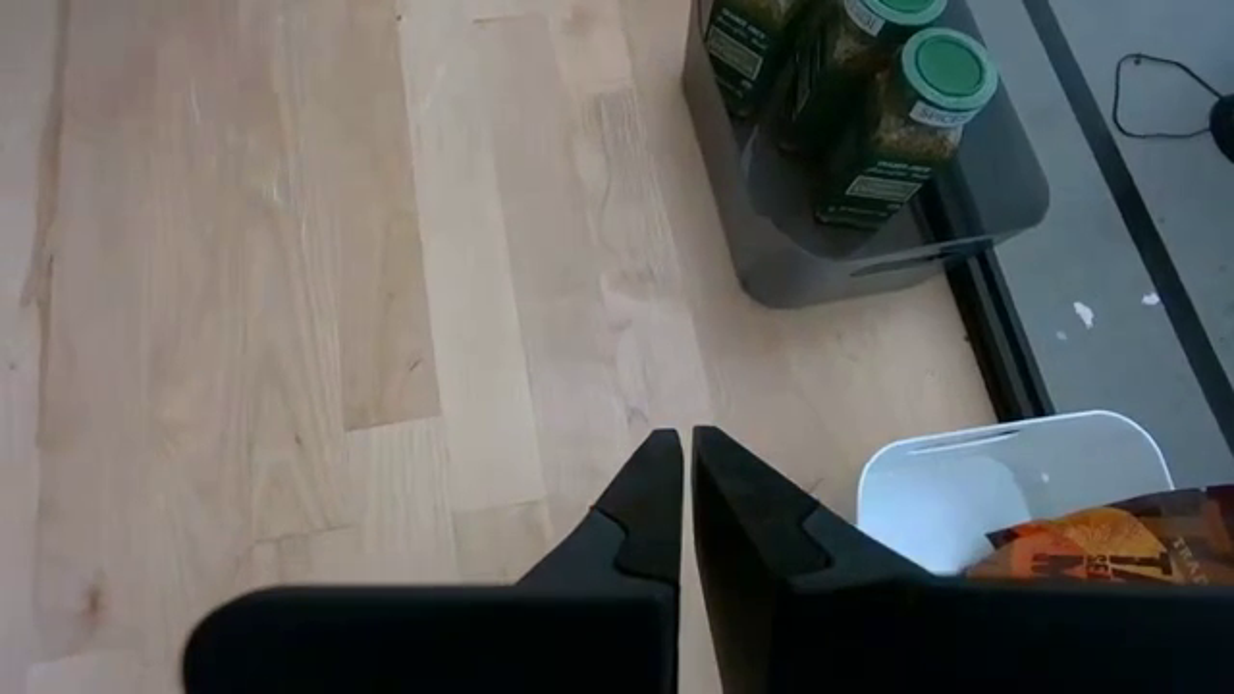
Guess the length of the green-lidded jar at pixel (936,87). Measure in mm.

111 millimetres.

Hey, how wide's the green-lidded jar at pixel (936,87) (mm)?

47 millimetres.

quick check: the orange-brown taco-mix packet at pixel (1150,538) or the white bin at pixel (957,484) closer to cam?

The orange-brown taco-mix packet.

